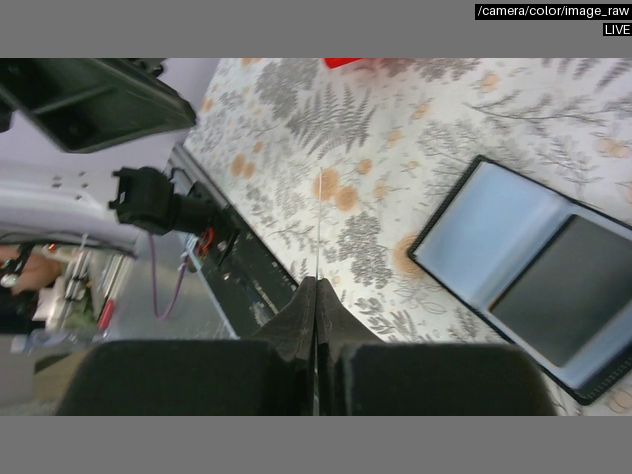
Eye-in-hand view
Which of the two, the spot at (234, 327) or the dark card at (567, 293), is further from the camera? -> The spot at (234, 327).
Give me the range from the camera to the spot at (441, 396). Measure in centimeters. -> Somewhere near 3.0 centimetres.
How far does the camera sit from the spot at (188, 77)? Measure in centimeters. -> I'd say 69.3 centimetres.
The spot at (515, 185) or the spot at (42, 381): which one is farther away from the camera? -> It would be the spot at (42, 381).
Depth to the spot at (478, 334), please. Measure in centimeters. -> Close to 24.4 centimetres.
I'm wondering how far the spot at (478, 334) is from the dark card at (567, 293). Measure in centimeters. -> That's roughly 6.7 centimetres.
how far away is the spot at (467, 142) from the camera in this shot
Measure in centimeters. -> Depth: 27.7 centimetres.
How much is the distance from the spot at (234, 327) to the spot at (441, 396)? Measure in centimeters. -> approx 45.4 centimetres
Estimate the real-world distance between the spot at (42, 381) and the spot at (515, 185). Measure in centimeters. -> They're about 258.5 centimetres apart.
